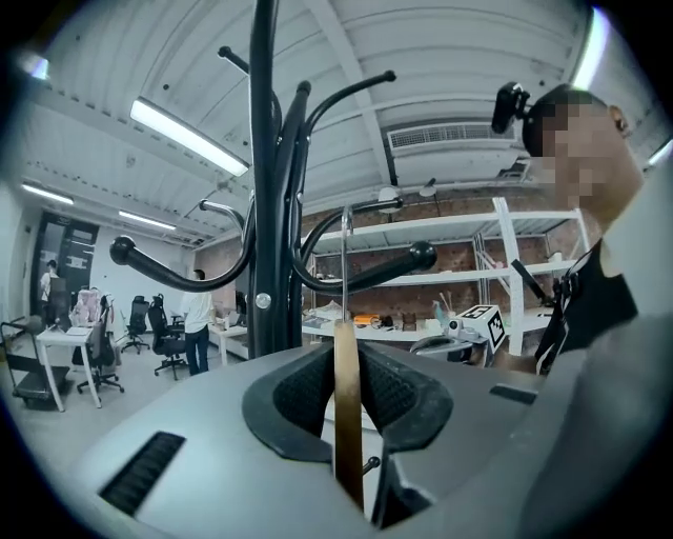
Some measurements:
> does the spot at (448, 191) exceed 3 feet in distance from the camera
Yes
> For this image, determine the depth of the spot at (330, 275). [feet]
6.6 feet
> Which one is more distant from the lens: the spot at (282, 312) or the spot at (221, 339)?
The spot at (221, 339)
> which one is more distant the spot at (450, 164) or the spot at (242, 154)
The spot at (242, 154)
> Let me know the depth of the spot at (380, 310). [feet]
5.8 feet
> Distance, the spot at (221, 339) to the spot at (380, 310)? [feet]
7.2 feet
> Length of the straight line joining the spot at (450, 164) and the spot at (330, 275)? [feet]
6.1 feet
